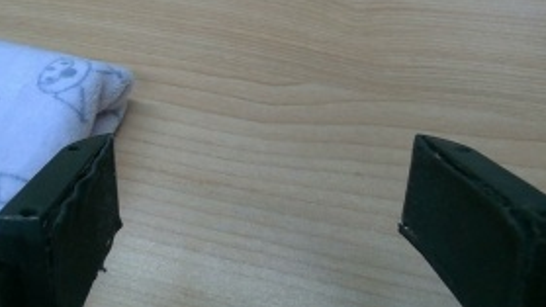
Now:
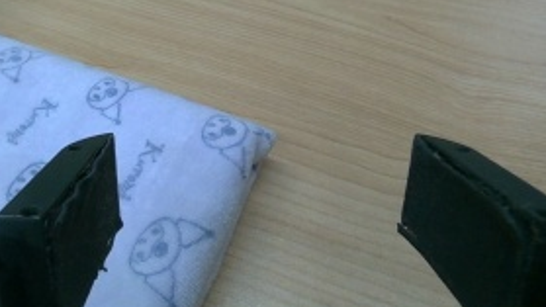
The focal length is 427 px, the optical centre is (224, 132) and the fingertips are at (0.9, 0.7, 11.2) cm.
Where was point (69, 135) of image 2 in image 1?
out of view
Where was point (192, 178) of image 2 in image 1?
[21, 128]
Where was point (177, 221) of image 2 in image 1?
out of view
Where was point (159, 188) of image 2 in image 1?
out of view
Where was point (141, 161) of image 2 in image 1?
out of view
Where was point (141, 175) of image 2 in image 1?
out of view
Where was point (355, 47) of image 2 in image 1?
out of view
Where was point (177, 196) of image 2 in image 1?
[2, 150]
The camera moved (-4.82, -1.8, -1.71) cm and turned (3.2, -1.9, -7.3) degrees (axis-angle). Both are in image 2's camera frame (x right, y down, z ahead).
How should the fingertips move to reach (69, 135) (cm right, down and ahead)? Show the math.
Match in image 1: out of view, so can't triangulate
Depth ≈ 17.6 cm
Right of the camera = (x - centre x) * depth / focal length = (69 - 224) * 17.6 / 427 = -6.4 cm
Down from the camera = (y - centre y) * depth / focal length = (135 - 132) * 17.6 / 427 = 0.1 cm
Offset = (right, down, depth) - fingertips = (-6.4, 0.1, 17.6) - (0.9, 0.7, 11.2) = (-7.3, -0.6, 6.4) cm
Is that point where the fingertips would close? no
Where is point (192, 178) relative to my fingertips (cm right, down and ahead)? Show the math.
Match in image 1: (21, 128)
Lens distortion: small
Corrected for the turn = (21, 128) rotated by (-3.2, 1.9, 7.3) degrees = (39, 127)
Disparity in x = 39 - 192 = -153 px
Pixels from centre = 39 - 224 = -185 px
Depth = (focal length * move right - pixels from centre * move ahead) / disparity = (427 * (-4.82) - (-185) * (-1.71)) / (-153) = (-2058.14 - 316.35) / (-153) = -2374.49 / (-153) = 15.5 cm
Right of the camera = (x - centre x) * depth / focal length = (192 - 224) * 15.5 / 427 = -1.2 cm
Down from the camera = (y - centre y) * depth / focal length = (178 - 132) * 15.5 / 427 = 1.7 cm
Offset = (right, down, depth) - fingertips = (-1.2, 1.7, 15.5) - (0.9, 0.7, 11.2) = (-2.1, 1.0, 4.3) cm
Is that point where the fingertips would close? no
